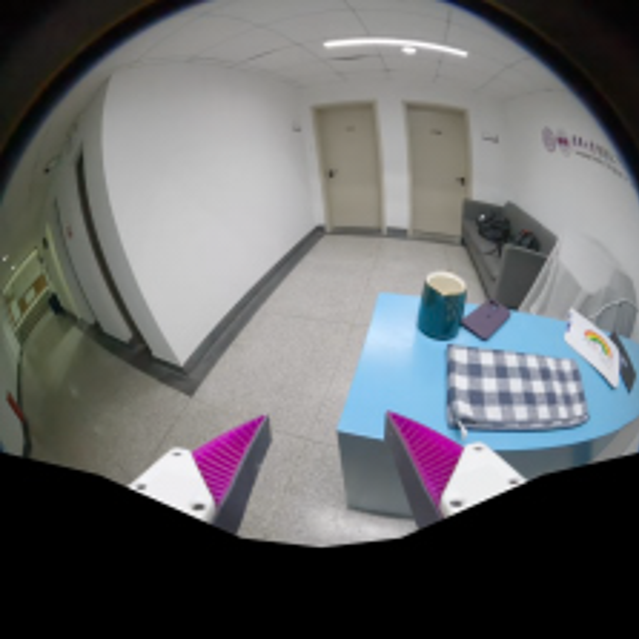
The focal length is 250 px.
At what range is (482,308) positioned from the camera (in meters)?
0.554

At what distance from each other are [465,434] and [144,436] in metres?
1.841

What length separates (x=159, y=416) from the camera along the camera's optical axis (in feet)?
4.633

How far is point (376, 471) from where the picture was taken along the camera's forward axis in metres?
0.457

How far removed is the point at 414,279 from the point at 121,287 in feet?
8.755

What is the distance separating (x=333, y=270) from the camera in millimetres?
2818

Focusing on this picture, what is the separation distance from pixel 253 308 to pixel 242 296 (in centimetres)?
16.6

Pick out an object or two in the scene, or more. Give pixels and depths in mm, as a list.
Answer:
- navy-and-white checked cloth towel [517,385]: 354 mm
- smooth light-blue rectangular table [391,368]: 465 mm

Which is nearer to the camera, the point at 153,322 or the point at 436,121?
the point at 153,322

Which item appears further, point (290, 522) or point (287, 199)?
point (287, 199)

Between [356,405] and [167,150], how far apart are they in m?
1.885

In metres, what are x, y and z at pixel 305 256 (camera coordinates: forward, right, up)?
(3.268, -0.191, 0.840)

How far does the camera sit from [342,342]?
6.174 ft

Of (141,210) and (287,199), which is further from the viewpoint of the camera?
(287,199)

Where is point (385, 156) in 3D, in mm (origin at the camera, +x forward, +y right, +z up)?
(2914, 929, 2317)

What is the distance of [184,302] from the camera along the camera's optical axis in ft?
5.479

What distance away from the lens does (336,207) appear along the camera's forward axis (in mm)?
3785

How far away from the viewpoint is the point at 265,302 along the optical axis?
8.098 feet
